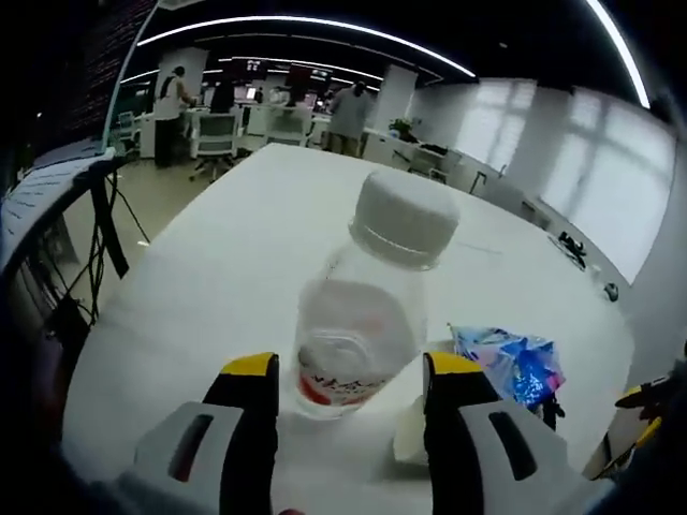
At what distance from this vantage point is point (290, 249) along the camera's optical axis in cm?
32.6

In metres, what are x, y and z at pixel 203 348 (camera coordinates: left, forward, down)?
(0.141, 0.173, 0.087)

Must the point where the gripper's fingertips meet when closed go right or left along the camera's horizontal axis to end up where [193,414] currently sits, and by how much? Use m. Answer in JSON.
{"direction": "left", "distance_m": 0.049}

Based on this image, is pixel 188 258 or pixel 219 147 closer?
pixel 188 258

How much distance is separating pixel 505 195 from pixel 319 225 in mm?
1783

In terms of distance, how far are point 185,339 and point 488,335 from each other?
0.37 meters

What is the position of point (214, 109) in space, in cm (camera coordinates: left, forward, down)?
(125.8, 149.8, -135.1)

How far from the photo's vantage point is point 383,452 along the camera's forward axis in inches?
5.45

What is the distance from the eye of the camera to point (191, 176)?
2.19m

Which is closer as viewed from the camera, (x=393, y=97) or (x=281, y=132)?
(x=281, y=132)

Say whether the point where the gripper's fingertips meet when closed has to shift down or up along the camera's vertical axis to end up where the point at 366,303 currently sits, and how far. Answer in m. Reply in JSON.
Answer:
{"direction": "up", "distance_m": 0.034}

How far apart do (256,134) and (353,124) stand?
319.2 centimetres

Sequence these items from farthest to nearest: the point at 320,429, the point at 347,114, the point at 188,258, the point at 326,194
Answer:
the point at 347,114 → the point at 326,194 → the point at 188,258 → the point at 320,429

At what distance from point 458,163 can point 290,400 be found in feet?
10.88

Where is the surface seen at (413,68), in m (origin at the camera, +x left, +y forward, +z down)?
(-1.493, 3.905, -4.487)

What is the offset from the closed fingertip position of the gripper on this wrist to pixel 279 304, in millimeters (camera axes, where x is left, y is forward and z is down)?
(77, 119, 2)

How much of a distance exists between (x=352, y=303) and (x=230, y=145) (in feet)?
8.35

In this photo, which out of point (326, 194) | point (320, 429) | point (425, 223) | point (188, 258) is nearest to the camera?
point (425, 223)

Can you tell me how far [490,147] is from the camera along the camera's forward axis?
2876 millimetres

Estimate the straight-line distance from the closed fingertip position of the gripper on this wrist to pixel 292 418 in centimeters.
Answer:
9.7

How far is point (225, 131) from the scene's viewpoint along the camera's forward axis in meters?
1.78

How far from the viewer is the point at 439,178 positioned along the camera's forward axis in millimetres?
2902

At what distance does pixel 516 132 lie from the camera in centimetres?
229.8

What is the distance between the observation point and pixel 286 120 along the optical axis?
208.1 centimetres

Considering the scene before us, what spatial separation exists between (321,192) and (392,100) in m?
5.54

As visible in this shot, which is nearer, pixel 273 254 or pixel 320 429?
pixel 320 429

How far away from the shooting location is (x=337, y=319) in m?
0.09
